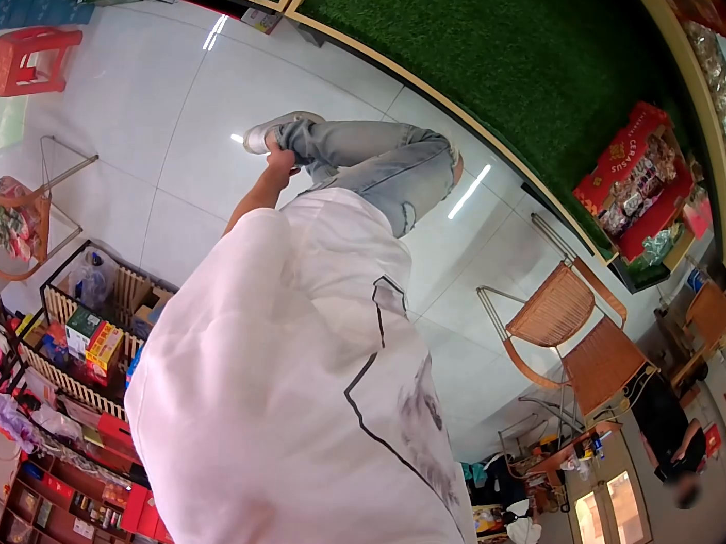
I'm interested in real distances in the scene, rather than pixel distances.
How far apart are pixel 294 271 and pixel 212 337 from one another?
0.231 meters

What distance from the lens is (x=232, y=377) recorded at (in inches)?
5.63

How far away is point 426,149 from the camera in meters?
0.600

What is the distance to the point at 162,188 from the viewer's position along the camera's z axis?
126.0cm

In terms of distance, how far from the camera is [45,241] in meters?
0.915

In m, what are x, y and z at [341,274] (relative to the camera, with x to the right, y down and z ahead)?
(-0.027, 0.003, 0.406)

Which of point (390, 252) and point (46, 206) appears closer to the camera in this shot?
point (390, 252)

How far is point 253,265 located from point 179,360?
0.100 metres

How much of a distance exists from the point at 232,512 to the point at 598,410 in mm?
1616

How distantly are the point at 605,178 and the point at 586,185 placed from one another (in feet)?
0.211

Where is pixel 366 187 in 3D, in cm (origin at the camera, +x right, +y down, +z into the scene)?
(0.8, -13.7, 50.1)

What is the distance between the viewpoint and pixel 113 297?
1.529 meters

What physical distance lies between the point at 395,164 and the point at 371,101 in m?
0.750

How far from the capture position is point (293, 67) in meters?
1.022

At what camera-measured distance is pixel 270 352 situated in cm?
17.9

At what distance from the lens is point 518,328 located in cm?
134.0

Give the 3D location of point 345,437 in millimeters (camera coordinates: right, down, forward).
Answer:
(-8, 100, 172)

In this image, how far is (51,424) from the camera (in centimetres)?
108.2

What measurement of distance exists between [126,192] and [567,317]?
232.8cm
